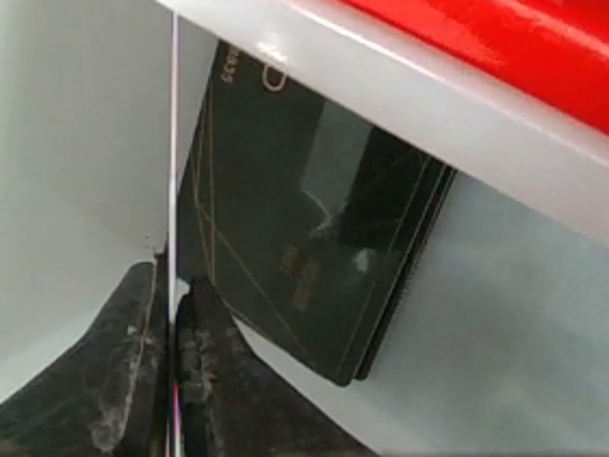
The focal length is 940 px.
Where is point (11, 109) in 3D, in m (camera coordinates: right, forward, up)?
(-0.050, 0.156, 0.020)

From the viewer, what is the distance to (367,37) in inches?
4.22

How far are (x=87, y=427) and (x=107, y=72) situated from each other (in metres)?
0.098

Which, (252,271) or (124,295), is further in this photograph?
(252,271)

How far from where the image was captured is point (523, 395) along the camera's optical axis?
0.675ft

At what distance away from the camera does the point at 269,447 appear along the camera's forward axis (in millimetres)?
82

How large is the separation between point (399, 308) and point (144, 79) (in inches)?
3.06

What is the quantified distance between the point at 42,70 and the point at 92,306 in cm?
6.5

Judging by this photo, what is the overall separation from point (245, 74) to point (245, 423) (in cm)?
11.7

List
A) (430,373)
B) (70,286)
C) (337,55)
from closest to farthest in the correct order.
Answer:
1. (337,55)
2. (70,286)
3. (430,373)

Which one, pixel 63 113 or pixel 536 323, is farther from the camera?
pixel 536 323

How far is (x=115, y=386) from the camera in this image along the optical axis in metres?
0.096

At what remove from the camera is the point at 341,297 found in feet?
0.677

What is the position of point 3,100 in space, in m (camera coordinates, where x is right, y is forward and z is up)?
(-0.051, 0.153, 0.022)

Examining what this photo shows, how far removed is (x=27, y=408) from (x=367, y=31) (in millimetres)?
55

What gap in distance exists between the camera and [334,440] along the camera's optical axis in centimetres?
8.6

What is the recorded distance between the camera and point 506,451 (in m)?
0.211

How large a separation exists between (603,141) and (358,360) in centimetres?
12.1

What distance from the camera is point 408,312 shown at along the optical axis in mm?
213

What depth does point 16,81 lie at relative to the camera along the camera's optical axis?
0.500ft

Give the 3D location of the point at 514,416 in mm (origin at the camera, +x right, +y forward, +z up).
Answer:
(44, 208, -40)

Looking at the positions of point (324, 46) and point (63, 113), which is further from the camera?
point (63, 113)

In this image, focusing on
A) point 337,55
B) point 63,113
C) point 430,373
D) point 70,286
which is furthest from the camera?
point 430,373
